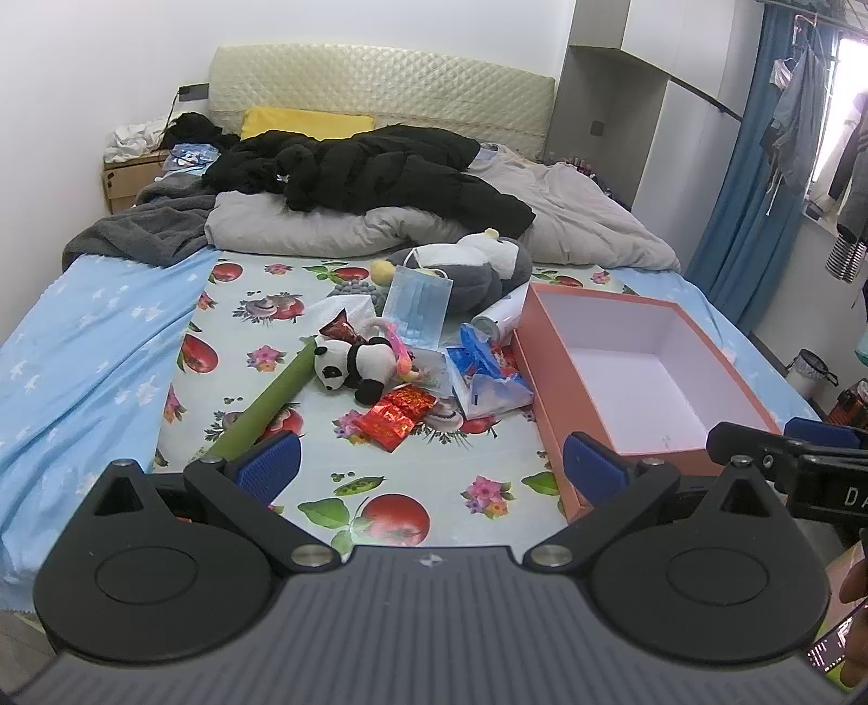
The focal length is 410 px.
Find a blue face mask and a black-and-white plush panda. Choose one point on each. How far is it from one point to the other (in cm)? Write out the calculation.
Blue face mask: at (417, 302), depth ≈ 61.8 cm
Black-and-white plush panda: at (359, 365), depth ≈ 52.0 cm
Difference in the image plane ≈ 11.5 cm
Depth difference = 61.8 - 52.0 = 9.8 cm
Straight-line distance = sqrt(difference in the image plane^2 + depth difference^2) = sqrt(11.5^2 + 9.8^2) = 15.1 cm
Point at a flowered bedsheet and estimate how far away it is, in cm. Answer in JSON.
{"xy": [462, 483], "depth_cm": 44.3}
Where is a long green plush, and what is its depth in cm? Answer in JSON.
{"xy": [242, 434], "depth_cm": 41.5}
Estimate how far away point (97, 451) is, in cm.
34.7
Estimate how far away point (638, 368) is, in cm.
67.0
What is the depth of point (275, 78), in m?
1.595
